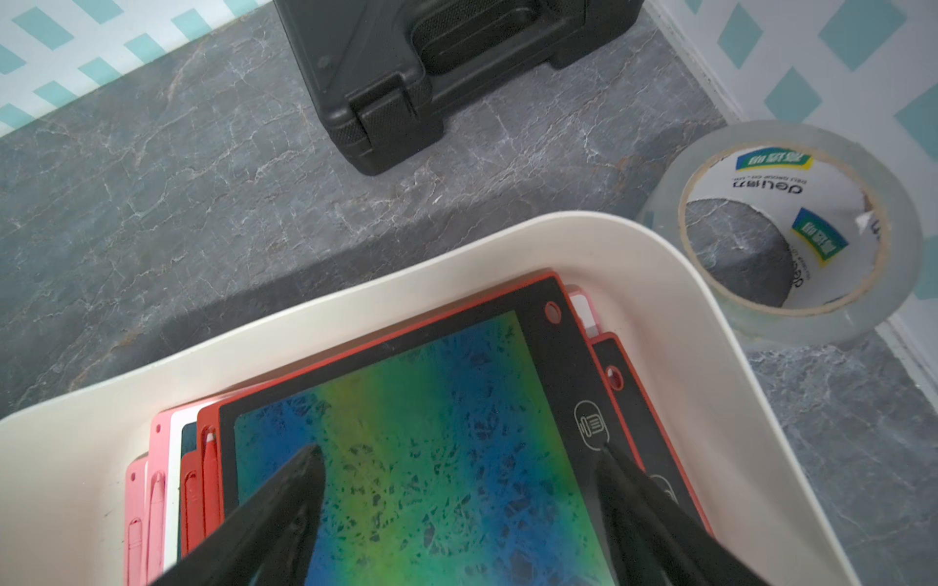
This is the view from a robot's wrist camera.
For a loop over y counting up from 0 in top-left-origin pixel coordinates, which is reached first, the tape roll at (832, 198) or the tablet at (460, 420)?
the tape roll
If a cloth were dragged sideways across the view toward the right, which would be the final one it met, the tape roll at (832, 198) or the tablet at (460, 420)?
the tape roll
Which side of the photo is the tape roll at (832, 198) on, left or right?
right
